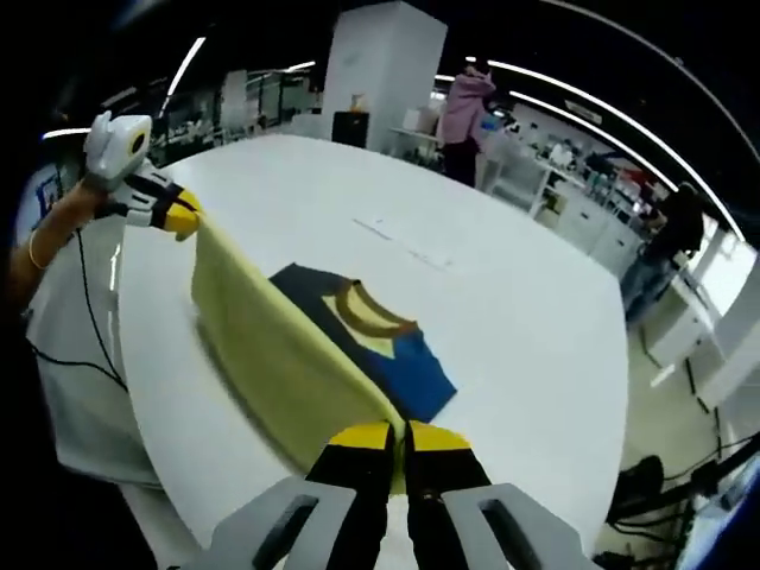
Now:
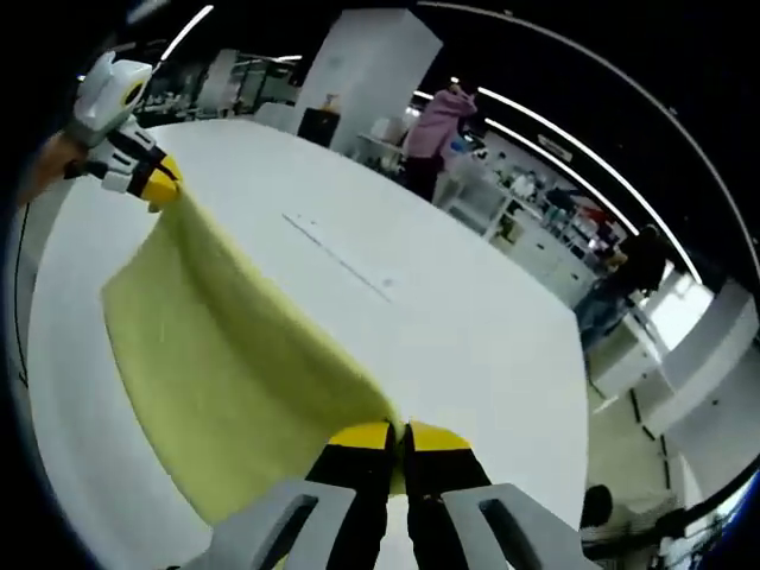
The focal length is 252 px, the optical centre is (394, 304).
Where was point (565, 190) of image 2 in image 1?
[603, 154]
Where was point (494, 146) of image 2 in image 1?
[525, 118]
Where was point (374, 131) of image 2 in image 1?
[406, 124]
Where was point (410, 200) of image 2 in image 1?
[452, 187]
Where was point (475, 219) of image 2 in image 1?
[519, 195]
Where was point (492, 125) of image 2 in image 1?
[518, 97]
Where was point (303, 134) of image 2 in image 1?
[337, 138]
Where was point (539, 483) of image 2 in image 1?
[582, 420]
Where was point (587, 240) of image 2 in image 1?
[631, 203]
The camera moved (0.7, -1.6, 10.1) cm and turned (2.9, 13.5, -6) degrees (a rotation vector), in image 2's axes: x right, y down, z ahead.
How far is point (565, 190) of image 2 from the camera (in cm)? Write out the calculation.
In image 1: (603, 154)
Lens distortion: too large to triangulate
Depth ≈ 437.2 cm
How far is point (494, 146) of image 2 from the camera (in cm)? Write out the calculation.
In image 1: (525, 118)
Lens distortion: too large to triangulate
Depth ≈ 497.5 cm
